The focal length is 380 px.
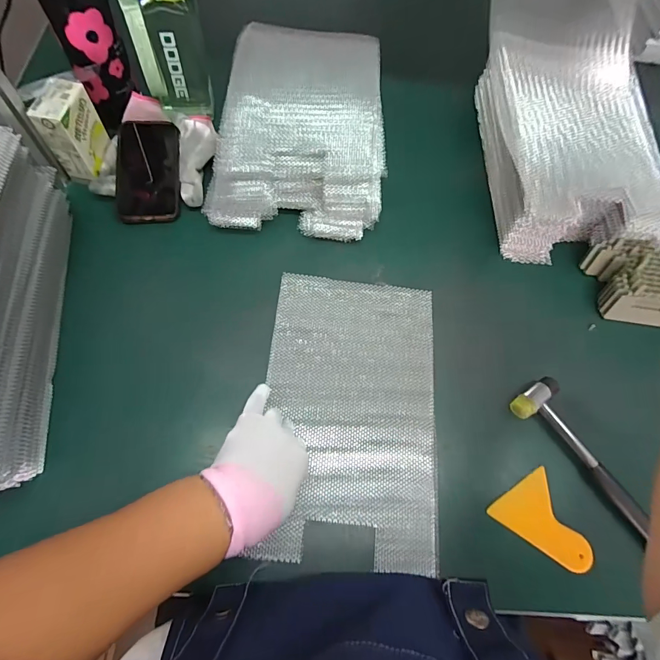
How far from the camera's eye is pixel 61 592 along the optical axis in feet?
0.781

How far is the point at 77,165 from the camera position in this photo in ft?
1.622

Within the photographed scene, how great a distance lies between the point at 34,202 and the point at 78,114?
5.20 inches

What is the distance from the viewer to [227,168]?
476 millimetres

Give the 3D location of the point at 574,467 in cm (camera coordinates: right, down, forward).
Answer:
(27.8, 15.7, 44.0)

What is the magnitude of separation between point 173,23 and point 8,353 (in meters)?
0.435

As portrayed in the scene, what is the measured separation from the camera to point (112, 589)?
0.803 ft

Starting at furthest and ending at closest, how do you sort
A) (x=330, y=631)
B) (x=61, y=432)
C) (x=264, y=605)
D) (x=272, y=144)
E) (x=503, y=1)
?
(x=503, y=1) > (x=272, y=144) > (x=61, y=432) > (x=264, y=605) > (x=330, y=631)

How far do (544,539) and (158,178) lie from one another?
839 mm

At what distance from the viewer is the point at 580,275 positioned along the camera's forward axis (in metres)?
0.549

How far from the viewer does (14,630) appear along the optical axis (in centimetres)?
22.7

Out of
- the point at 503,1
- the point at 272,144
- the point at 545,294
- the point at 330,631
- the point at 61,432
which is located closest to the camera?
the point at 330,631

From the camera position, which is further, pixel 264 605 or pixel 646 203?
pixel 646 203

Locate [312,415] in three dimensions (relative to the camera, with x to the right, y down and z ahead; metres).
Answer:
(-0.021, 0.100, 0.432)

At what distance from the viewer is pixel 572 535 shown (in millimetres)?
410

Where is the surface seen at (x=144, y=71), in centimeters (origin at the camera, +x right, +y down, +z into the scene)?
(-24.4, -33.9, 49.4)

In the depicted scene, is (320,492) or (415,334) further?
(415,334)

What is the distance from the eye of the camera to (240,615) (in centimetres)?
24.7

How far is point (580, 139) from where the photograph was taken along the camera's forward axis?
537mm

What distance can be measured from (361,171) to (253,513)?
1.310 ft

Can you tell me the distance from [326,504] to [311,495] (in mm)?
18

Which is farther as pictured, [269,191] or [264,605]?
[269,191]

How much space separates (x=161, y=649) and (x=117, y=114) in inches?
24.81
